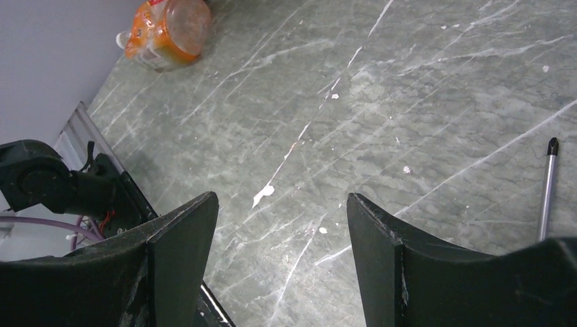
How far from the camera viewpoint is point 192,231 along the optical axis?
11.3 centimetres

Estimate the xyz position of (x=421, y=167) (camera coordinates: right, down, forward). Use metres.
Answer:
(0.111, 0.004, 0.255)

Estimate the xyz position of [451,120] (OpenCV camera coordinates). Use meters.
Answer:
(0.136, -0.036, 0.254)

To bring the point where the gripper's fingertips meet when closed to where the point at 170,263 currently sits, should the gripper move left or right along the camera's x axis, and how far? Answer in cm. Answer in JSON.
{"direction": "left", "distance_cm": 3.4}

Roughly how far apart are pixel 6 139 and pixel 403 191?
0.740m

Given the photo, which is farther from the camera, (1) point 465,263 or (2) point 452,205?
(2) point 452,205

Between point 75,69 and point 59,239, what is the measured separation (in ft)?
1.091

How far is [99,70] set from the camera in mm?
618

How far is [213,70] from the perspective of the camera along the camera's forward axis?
1.441 feet

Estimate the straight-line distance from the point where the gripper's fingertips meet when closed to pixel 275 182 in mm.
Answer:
177

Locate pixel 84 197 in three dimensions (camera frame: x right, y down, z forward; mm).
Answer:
(-292, 49, 409)

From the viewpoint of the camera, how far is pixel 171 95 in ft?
1.561

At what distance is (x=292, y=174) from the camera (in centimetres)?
31.8

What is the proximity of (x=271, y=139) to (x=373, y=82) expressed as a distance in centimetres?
12.8

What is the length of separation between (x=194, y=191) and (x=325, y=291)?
0.215 m

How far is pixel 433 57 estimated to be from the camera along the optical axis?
0.278 metres

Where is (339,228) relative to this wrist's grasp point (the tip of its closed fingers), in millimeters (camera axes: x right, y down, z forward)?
(48, 43, 126)

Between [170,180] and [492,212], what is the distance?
378 millimetres

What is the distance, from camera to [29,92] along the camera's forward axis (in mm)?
563

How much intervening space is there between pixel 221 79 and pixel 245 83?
50 mm

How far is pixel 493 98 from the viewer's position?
0.242m

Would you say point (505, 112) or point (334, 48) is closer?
point (505, 112)

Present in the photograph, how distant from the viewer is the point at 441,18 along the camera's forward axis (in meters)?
0.286

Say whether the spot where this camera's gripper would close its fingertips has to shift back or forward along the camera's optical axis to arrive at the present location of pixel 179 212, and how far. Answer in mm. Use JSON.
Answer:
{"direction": "back", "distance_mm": 37}

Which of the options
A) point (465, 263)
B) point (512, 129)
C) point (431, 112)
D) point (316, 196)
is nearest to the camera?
point (465, 263)

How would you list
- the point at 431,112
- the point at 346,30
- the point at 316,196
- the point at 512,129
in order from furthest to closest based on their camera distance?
the point at 346,30
the point at 316,196
the point at 431,112
the point at 512,129

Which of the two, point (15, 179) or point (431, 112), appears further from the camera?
point (15, 179)
